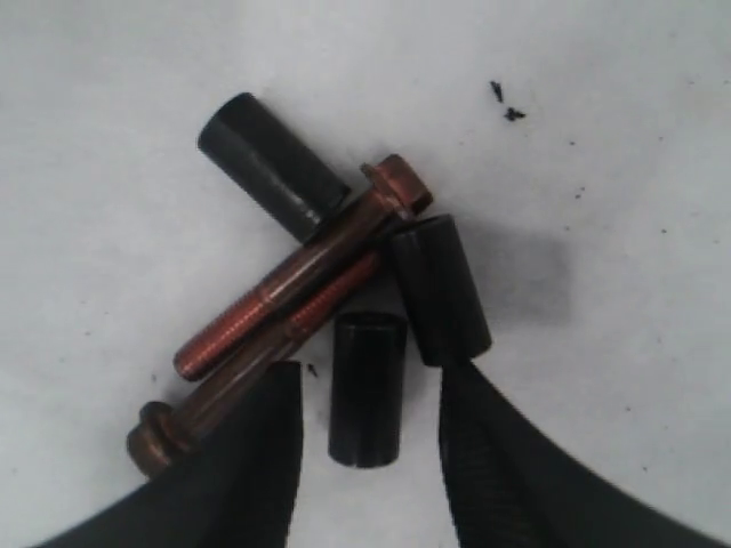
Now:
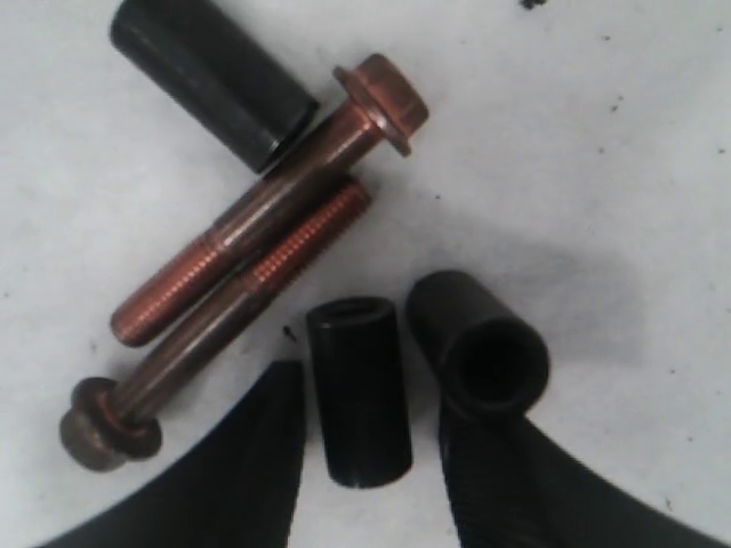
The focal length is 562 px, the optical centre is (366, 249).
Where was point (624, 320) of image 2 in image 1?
[587, 365]
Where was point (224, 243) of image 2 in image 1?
[269, 297]
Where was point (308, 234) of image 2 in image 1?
[336, 289]
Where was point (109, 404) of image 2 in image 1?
[167, 424]
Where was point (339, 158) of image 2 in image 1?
[363, 231]
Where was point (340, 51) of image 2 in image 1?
[365, 151]
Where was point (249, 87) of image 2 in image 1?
[298, 178]
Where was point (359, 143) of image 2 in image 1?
[378, 220]
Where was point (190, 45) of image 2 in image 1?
[255, 147]
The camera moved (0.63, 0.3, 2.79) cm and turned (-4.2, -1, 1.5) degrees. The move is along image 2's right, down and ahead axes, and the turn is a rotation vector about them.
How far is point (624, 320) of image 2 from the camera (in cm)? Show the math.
Match in image 1: (587, 365)
Lens distortion: small
With the camera's turn undone = (587, 365) rotated by (4.2, 1, -1.5) degrees = (598, 317)
Disparity in x = 598 - 624 = -26 px
Pixels from centre = 598 - 366 = 232 px
Depth = (focal length * move right - pixels from centre * move ahead) / disparity = (562 * 0.63 - 232 * 2.79) / (-26) = (354.06 - 647.28) / (-26) = -293.22 / (-26) = 11.3 cm
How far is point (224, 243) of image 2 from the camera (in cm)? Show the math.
Match in image 1: (269, 297)
Lens distortion: small
With the camera's turn undone = (269, 297) rotated by (4.2, 1, -1.5) degrees = (280, 258)
Disparity in x = 280 - 224 = 56 px
Pixels from centre = 280 - 366 = -86 px
Depth = (focal length * move right - pixels from centre * move ahead) / disparity = (562 * 0.63 - (-86) * 2.79) / 56 = (354.06 - (-239.94)) / 56 = 594 / 56 = 10.6 cm
